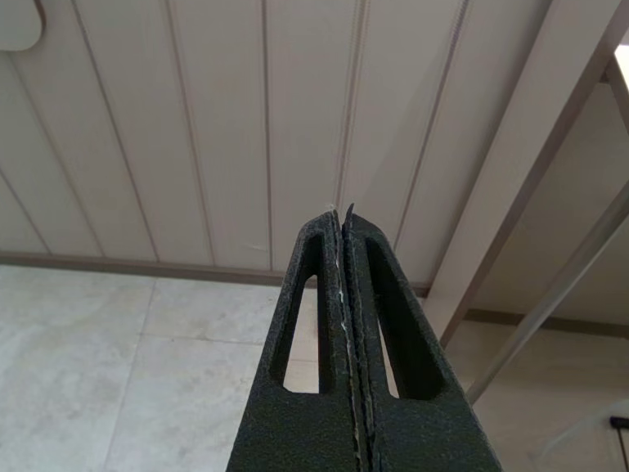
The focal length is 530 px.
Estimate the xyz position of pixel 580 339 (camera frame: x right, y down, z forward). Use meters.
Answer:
(0.538, 0.211, 1.081)

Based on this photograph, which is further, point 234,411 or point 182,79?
point 234,411

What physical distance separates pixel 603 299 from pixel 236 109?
0.787 m

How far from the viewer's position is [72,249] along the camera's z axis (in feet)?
3.476

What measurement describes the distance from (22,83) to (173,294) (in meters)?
0.491

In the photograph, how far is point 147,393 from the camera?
95.2cm

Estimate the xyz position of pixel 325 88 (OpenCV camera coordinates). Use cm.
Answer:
(1.4, -19.8, 72.0)

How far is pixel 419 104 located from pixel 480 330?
54.6 cm

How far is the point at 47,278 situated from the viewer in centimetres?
107.9

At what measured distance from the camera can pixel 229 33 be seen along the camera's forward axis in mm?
661

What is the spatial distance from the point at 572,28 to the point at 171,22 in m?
0.450

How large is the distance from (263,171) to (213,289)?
0.336 m

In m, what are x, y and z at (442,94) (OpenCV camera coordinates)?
(0.170, -0.188, 0.716)

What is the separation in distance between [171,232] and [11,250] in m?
0.371

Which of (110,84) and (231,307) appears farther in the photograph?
(231,307)

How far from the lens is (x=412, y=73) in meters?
0.692

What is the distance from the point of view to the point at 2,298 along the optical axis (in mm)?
1055

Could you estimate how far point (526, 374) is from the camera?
103.8cm

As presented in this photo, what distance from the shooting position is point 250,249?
1022 millimetres

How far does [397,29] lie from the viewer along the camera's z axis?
2.122ft

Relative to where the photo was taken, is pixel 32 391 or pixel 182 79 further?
pixel 32 391
